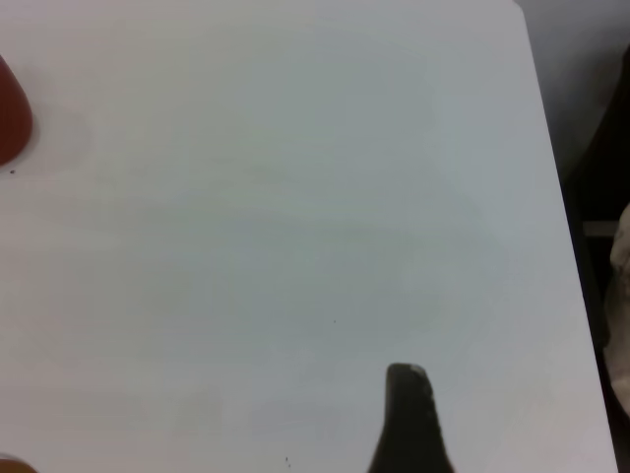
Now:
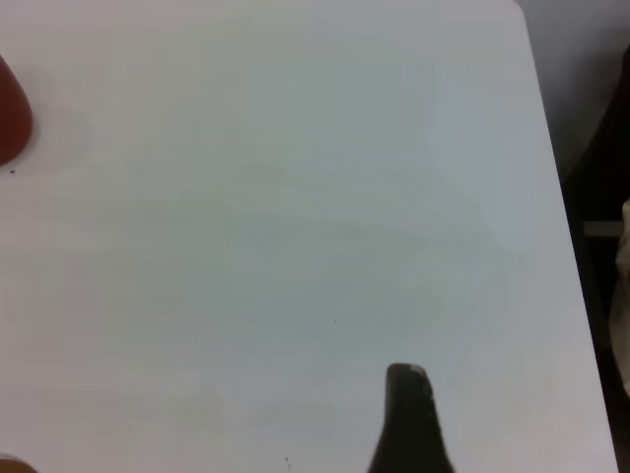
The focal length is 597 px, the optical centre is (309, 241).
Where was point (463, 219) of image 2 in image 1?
[462, 219]
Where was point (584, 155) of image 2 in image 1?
[583, 155]
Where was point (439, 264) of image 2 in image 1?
[438, 264]
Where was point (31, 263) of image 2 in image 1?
[31, 263]
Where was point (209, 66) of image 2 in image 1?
[208, 66]
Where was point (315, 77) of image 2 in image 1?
[314, 77]
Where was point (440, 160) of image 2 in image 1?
[439, 160]
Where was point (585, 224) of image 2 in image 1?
[584, 224]
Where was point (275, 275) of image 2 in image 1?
[274, 275]
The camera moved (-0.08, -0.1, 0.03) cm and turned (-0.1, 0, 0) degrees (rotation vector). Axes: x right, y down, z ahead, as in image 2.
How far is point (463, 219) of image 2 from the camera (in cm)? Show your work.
Same point in image 1: (462, 219)
Lens distortion: small
With the camera's turn undone = (462, 219) rotated by (0.1, 0, 0) degrees = (462, 218)
Disparity in x = 462 − 463 = -1 px, too small to triangulate
Estimated depth ≈ 52.9 cm
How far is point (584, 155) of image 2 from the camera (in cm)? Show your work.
Same point in image 1: (583, 155)
Lens distortion: small
With the camera's turn undone = (583, 155) rotated by (0.1, 0, 0) degrees = (583, 154)
Disparity in x = 583 − 584 = -1 px, too small to triangulate
Estimated depth ≈ 81.3 cm
